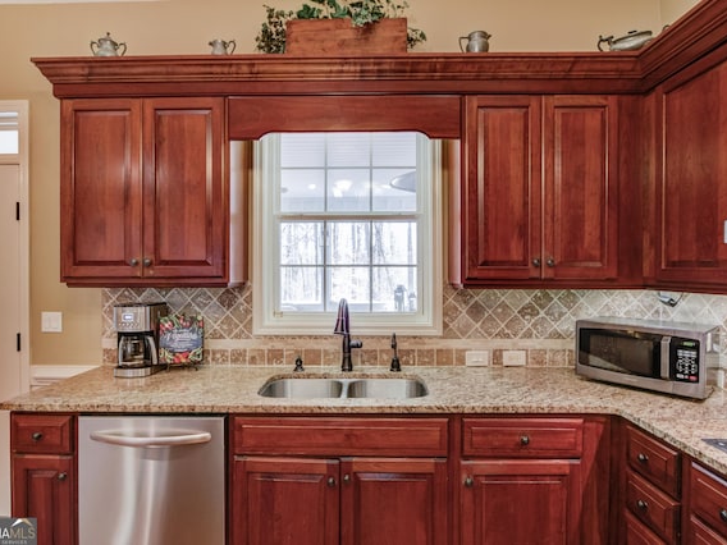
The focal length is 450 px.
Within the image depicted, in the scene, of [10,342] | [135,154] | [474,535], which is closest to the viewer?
[474,535]

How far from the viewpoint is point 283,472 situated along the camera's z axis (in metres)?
1.84

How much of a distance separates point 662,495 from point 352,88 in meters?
2.06

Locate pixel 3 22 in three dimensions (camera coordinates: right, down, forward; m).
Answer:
(-2.07, -1.43, 2.58)

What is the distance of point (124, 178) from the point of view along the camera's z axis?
7.09 feet

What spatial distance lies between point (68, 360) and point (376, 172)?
207 centimetres

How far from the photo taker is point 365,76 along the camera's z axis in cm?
210

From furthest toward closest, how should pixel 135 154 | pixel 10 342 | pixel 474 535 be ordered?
1. pixel 10 342
2. pixel 135 154
3. pixel 474 535

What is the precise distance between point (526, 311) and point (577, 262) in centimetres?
47

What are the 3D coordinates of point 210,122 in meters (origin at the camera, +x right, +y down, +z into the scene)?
(-0.74, -0.72, 2.16)

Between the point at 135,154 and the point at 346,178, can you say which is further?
the point at 346,178

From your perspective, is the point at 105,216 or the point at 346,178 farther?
the point at 346,178

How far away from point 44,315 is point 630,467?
9.92 feet

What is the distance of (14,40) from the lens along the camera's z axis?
257 centimetres

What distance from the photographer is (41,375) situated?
255cm

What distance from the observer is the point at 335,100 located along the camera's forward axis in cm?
214

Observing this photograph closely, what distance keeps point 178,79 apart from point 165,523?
1.97 metres

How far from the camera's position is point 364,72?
2.09 m

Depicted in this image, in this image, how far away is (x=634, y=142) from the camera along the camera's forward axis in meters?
2.11

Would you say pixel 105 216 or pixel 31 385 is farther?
pixel 31 385

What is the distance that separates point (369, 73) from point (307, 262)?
1.08m

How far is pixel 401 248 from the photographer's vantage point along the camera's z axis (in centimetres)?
261

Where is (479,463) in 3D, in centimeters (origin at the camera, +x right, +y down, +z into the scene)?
(47, 78, 183)
